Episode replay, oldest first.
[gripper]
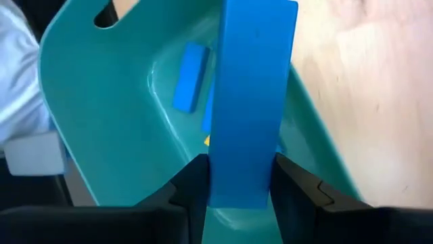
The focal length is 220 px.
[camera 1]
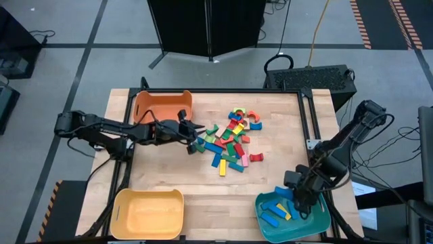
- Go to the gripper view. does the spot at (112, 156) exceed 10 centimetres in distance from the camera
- yes
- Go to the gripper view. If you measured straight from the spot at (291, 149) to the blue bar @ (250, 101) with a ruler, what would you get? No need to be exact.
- Best guess: 16 centimetres.
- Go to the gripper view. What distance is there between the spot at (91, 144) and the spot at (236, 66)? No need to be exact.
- Roughly 17 centimetres.
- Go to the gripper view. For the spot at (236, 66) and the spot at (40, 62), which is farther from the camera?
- The spot at (40, 62) is the more distant one.
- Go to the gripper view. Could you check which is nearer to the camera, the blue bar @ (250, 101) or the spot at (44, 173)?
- The blue bar @ (250, 101), I think.
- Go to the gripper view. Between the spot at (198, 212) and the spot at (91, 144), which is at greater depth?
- The spot at (91, 144) sits farther back.
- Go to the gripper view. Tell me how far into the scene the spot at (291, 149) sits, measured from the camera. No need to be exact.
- The camera is 24 centimetres from the spot at (291, 149).
